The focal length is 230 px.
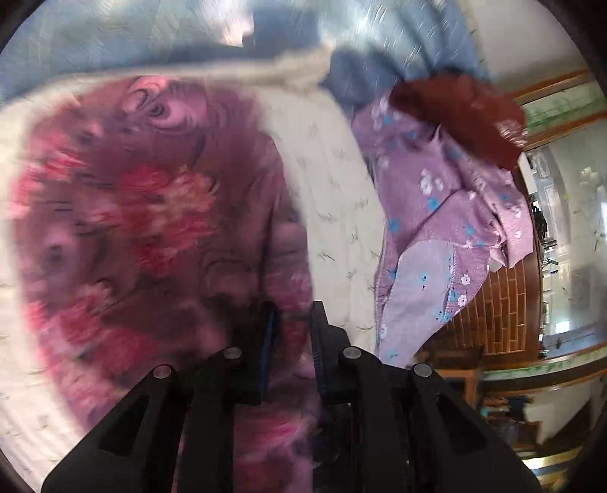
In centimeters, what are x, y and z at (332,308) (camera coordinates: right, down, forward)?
(4.0, 6.6, 26.0)

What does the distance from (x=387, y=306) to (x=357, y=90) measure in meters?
0.37

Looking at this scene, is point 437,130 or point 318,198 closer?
point 318,198

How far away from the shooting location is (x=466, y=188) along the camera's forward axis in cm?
34.2

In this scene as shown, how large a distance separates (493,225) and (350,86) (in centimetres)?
36.1

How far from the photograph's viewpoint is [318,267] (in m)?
0.26

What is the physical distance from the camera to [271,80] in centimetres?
23.7

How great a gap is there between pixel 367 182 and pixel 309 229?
0.432 ft

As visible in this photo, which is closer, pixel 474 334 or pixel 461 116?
pixel 461 116

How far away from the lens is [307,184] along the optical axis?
0.27 metres

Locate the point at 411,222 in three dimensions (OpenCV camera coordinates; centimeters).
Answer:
(17.7, -4.3, 32.8)

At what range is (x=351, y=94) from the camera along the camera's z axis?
1.116 feet

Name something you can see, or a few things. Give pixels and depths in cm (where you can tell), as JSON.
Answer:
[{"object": "dark red cloth", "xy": [462, 113], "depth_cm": 29.4}, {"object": "lilac flowered garment", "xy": [448, 227], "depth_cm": 32.1}, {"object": "wooden headboard", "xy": [504, 303]}]

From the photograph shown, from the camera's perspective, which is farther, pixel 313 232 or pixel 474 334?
pixel 474 334

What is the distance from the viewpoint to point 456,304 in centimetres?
33.4

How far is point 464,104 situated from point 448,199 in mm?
196

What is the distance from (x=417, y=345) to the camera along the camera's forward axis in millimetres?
331

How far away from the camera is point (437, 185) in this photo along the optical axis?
331 mm
